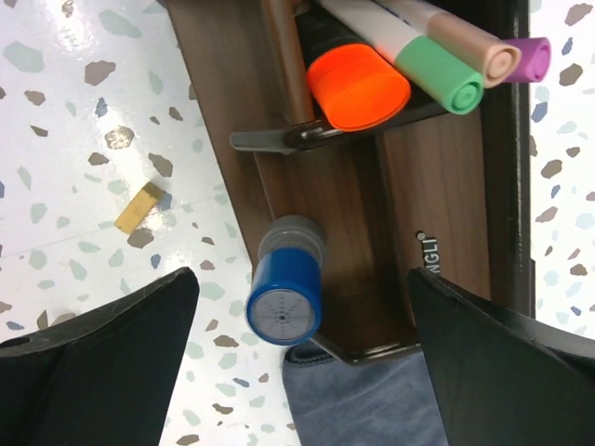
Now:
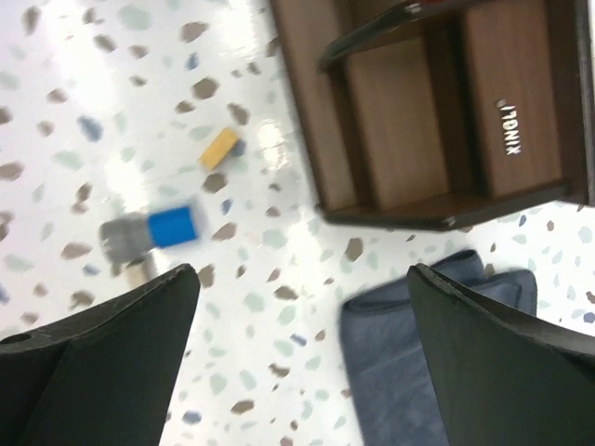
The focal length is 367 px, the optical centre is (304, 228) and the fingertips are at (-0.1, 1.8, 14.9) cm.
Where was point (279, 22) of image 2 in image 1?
[189, 73]
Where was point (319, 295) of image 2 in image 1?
[260, 343]
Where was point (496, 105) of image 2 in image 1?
[417, 236]
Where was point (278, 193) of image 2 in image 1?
[211, 247]
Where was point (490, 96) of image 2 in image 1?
[409, 226]
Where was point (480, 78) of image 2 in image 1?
[397, 209]
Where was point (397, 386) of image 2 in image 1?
[341, 423]
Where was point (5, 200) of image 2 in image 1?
out of view
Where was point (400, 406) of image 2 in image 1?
[344, 440]
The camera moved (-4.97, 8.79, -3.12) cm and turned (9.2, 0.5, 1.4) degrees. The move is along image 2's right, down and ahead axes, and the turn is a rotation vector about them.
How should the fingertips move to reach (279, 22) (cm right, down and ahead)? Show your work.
In image 1: (189, 73)
Lens distortion: small
Corrected for the turn = (189, 73) rotated by (-9.2, -0.5, -1.4) degrees = (189, 141)
Shift in y = 141 - 22 = 119 px
Pixels from centre = 141 - 228 = -87 px
Depth = (focal length * move down - pixels from centre * move ahead) / shift = (367 * 8.79 - (-87) * (-3.12)) / 119 = (3225.93 - 271.44) / 119 = 2954.49 / 119 = 24.8 cm
Right of the camera ≈ -1.8 cm
Down from the camera ≈ -14.0 cm
From the fingertips = (right, down, depth) - fingertips = (-1.8, -14.0, 24.8) - (-0.1, 1.8, 14.9) = (-1.7, -15.8, 9.9) cm
Between the fingers? no
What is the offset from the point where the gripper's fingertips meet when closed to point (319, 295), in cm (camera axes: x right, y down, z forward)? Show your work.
In image 1: (260, 343)
Lens distortion: small
Corrected for the turn = (260, 343) rotated by (-9.2, -0.5, -1.4) degrees = (257, 413)
Shift in y = 413 - 295 = 118 px
Pixels from centre = 413 - 228 = 185 px
Depth = (focal length * move down - pixels from centre * move ahead) / shift = (367 * 8.79 - 185 * (-3.12)) / 118 = (3225.93 - (-577.2)) / 118 = 3803.13 / 118 = 32.2 cm
Right of the camera = (x - centre x) * depth / focal length = (319 - 304) * 32.2 / 367 = 1.3 cm
Down from the camera = (y - centre y) * depth / focal length = (295 - 228) * 32.2 / 367 = 5.9 cm
From the fingertips = (right, down, depth) - fingertips = (1.3, 5.9, 32.2) - (-0.1, 1.8, 14.9) = (1.4, 4.1, 17.3) cm
Between the fingers? no
